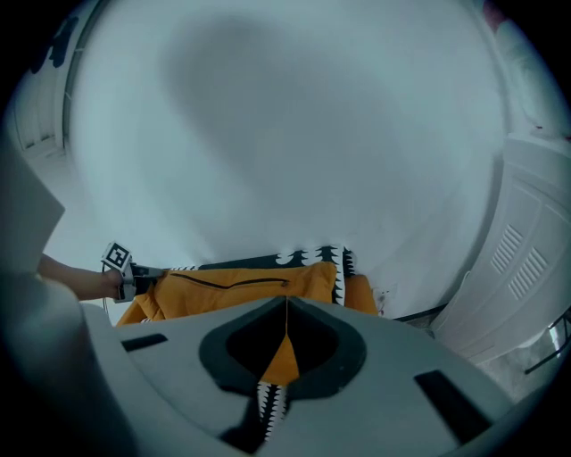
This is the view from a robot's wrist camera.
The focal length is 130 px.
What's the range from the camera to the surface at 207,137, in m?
0.217
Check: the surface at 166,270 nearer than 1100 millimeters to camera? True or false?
True
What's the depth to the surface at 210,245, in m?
0.395
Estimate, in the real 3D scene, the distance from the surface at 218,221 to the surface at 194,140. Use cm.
20.2
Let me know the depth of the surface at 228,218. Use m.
0.318
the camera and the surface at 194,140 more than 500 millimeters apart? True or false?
False
